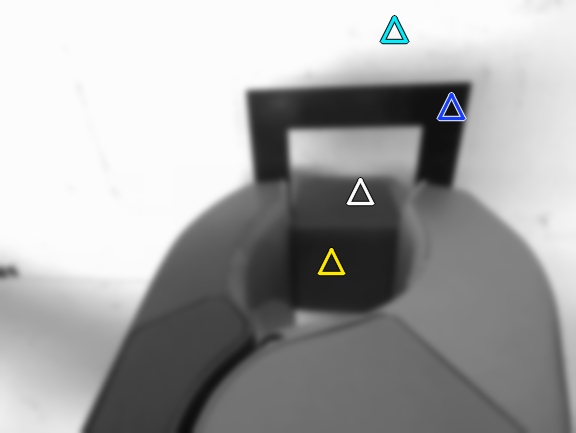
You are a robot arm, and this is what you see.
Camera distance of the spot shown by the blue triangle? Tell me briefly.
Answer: Somewhere near 15.4 cm.
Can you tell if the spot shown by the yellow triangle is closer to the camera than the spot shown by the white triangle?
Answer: yes
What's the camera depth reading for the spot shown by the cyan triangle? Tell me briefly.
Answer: About 14.1 cm.
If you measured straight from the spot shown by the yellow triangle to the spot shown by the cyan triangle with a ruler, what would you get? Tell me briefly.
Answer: ~9.7 cm
